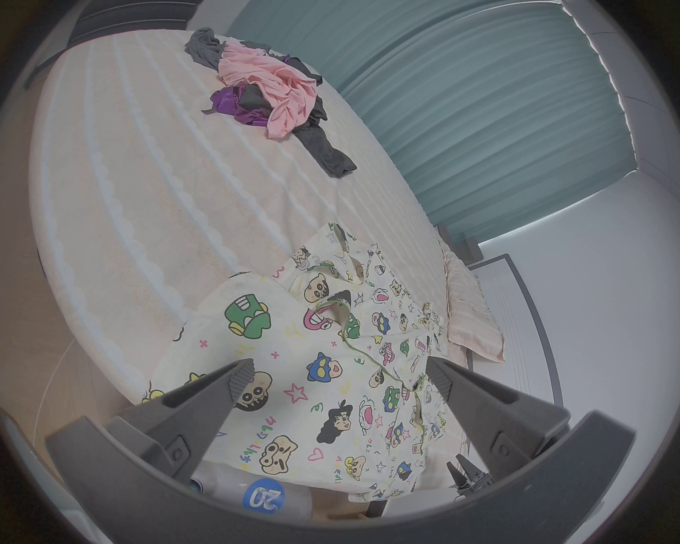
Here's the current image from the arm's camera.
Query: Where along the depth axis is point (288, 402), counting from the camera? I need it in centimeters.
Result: Approximately 17.2 centimeters.
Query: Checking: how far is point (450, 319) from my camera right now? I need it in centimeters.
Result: Its depth is about 72.5 centimeters.
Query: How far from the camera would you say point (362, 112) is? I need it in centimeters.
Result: Roughly 113.3 centimeters.
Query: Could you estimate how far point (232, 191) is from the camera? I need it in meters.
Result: 0.216 meters.
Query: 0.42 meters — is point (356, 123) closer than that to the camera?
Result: no
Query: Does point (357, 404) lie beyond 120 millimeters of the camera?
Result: yes
